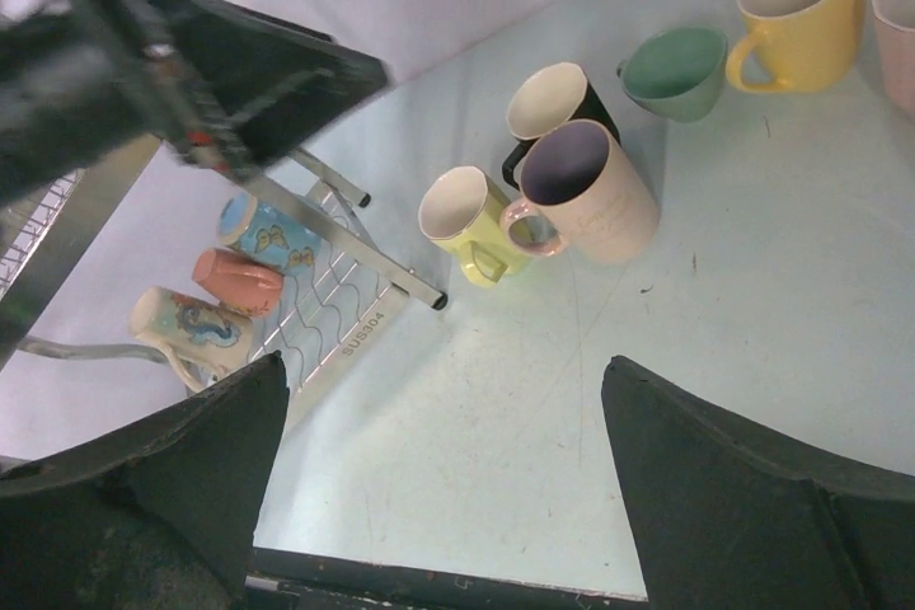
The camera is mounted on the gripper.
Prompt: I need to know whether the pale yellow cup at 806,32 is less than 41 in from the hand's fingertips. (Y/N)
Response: Y.

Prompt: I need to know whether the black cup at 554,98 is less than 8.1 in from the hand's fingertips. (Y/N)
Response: N.

